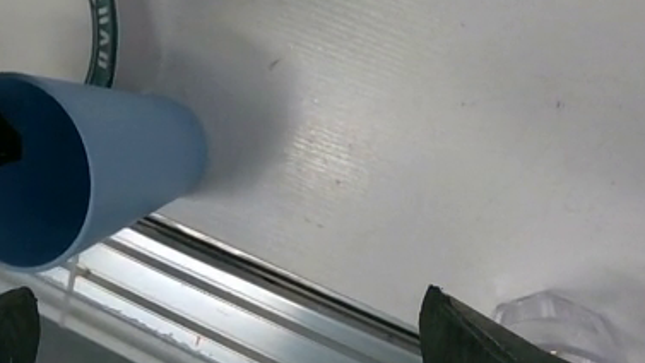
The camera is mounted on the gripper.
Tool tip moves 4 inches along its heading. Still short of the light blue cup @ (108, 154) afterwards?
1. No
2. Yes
2
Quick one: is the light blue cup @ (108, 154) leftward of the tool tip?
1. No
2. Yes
2
